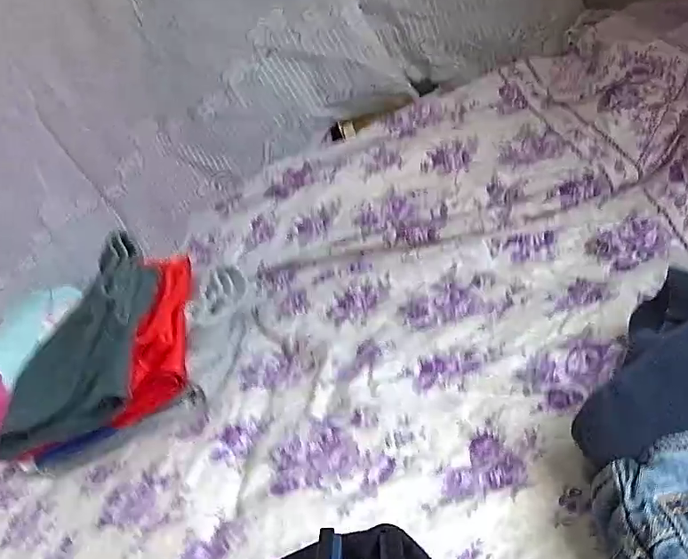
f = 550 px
Operator: Please report the distance between the lens and the point at (130, 544). (in inches)
Robot: 11.6 inches
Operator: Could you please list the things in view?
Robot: Floral sheet, grey and red garments, dark blue fabric, denim, pale textured covering, black object at the bottom edge
Operator: At what distance from the camera does the bed @ (401, 334) appear? (in inches)
Robot: 15.2 inches
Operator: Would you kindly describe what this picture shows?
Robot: Several pieces of clothing lie in groups on a light sheet with a purple floral pattern, next to a pale, textured hanging fabric or wall covering.
Operator: I need the actual distance from the point at (130, 544) to the point at (650, 86), not the on-screen one. (in inches)
Robot: 23.0 inches
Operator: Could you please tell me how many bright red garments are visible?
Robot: Just one.
Operator: how far away is the point at (559, 430) from the bed @ (401, 334)
(in inches)
Robot: 6.6 inches
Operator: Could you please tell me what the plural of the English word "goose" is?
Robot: Geese.
